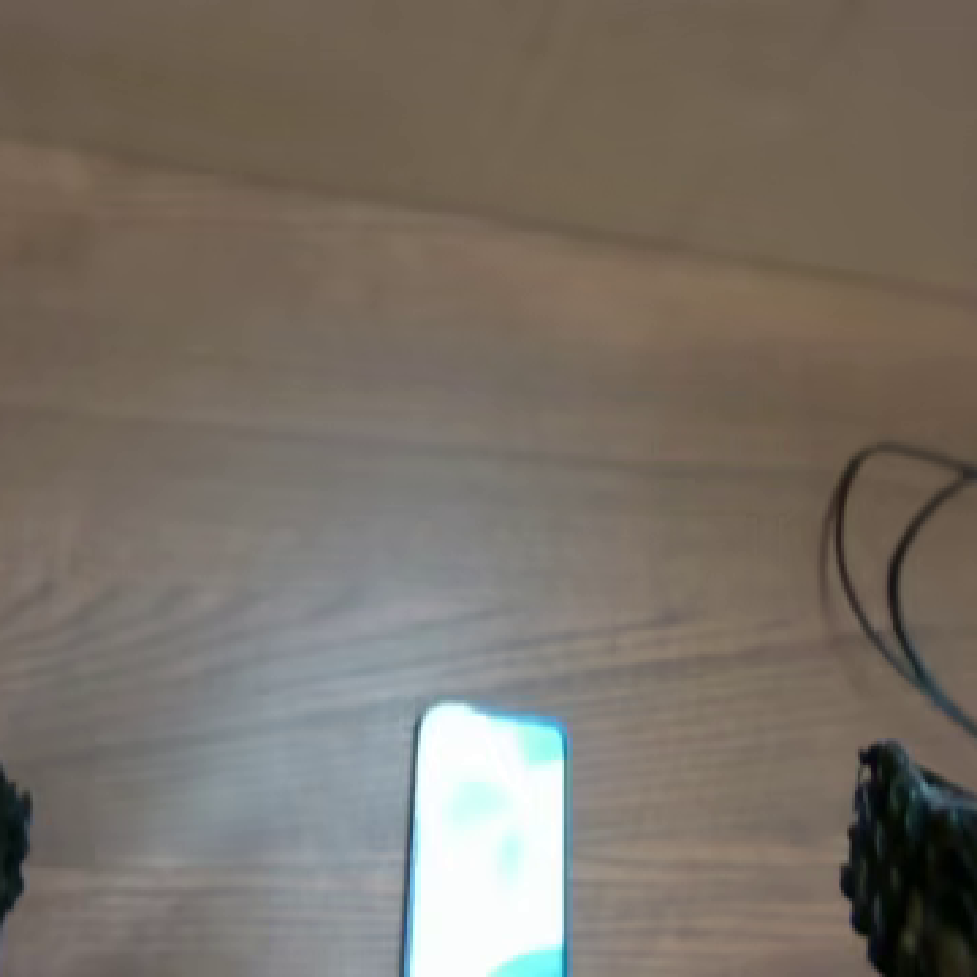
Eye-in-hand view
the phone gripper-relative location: right: 20 millimeters; down: 266 millimeters; forward: 214 millimeters
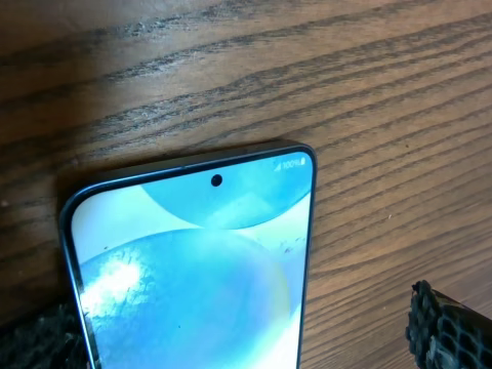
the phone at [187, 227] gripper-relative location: left: 18 millimeters; up: 20 millimeters; forward: 9 millimeters
